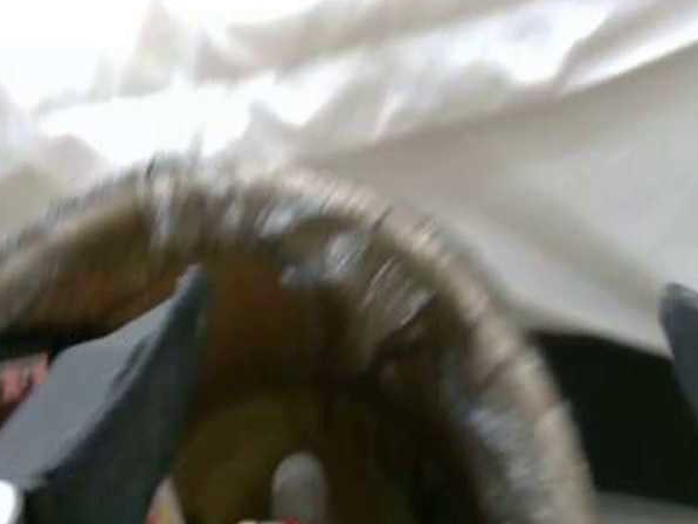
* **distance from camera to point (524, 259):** 34.3cm
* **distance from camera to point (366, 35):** 27.3cm
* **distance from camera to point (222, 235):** 23.7cm
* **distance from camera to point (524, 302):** 35.8cm
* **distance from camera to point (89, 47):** 29.4cm
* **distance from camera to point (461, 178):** 31.5cm
